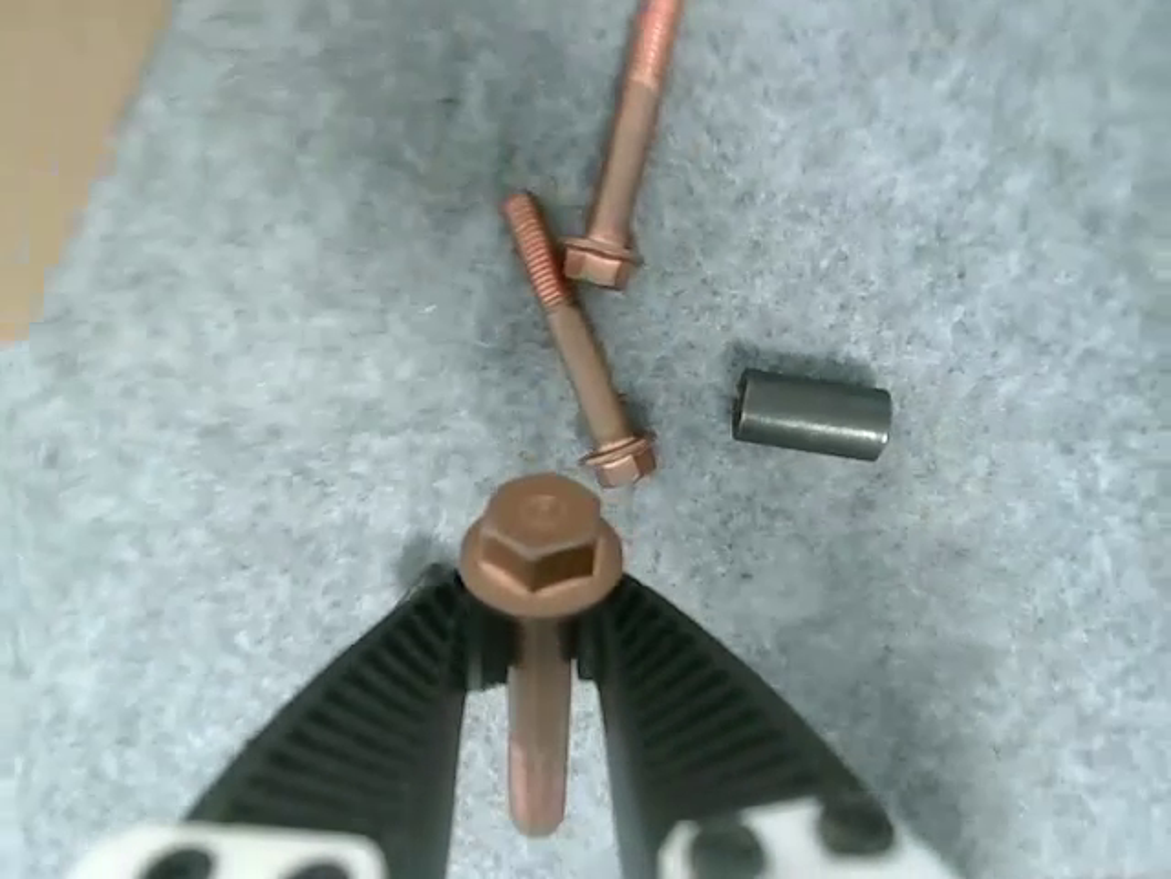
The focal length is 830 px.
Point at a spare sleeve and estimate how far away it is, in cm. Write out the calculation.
Position in the image: (815, 414)
Opposite edges: (734, 401), (889, 427)
Size in the image = √((889 − 734)² + (427 − 401)²) = 157 px
Real size ≈ 3.3 cm
Depth = focal length × real size / size in the image = 830 × 3.3 / 157 = 17.4 cm
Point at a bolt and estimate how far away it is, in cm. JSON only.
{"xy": [538, 553], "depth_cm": 11.0}
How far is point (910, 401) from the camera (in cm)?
19.4
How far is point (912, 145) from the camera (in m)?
0.174
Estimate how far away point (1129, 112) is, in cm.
17.0
